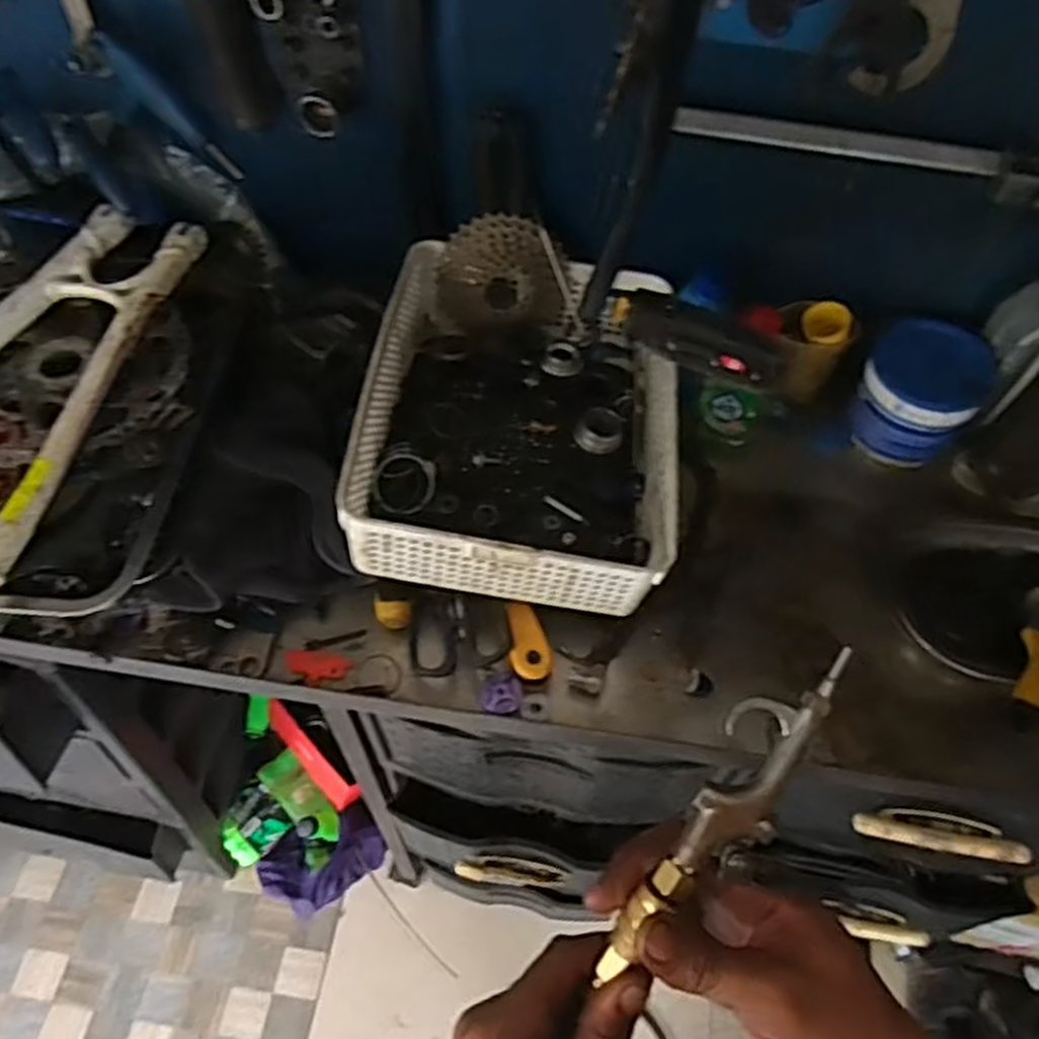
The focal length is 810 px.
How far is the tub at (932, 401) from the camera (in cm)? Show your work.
Opposite edges: (857, 388), (994, 388)
Real size ~ 12.7 cm
Apparent size = 994 - 857 = 137 px
Distance from the camera = focal length * real size / apparent size = 810 * 12.7 / 137 = 75.1 cm
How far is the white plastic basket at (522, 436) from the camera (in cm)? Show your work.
Opposite edges: (443, 244), (445, 591)
Real size ~ 29.7 cm
Apparent size = sqrt((445 - 443)**2 + (591 - 244)**2) = 347 px
Distance from the camera = focal length * real size / apparent size = 810 * 29.7 / 347 = 69.3 cm
